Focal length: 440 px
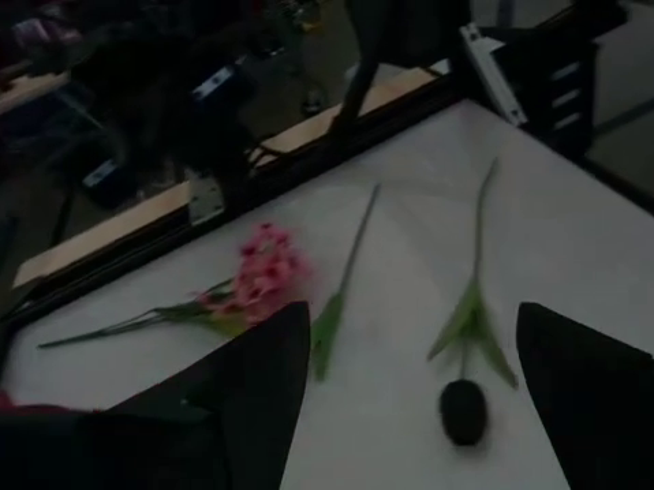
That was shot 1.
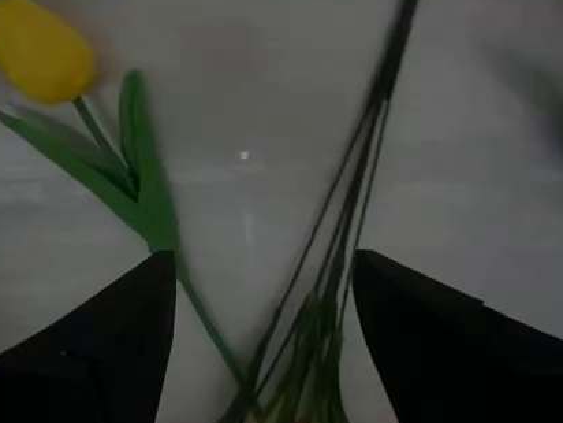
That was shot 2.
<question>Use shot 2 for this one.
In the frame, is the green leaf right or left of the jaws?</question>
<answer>Left.</answer>
